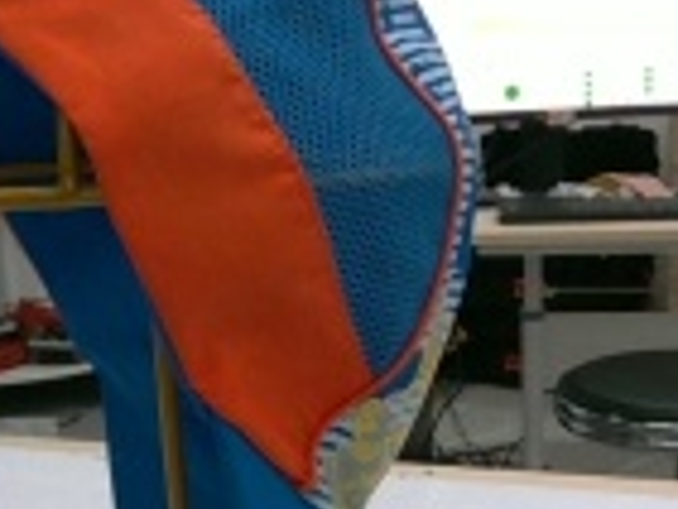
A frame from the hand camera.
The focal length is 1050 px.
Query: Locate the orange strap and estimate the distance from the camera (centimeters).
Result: column 175, row 189, 18.4 cm
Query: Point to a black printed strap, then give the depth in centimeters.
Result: Not in this picture
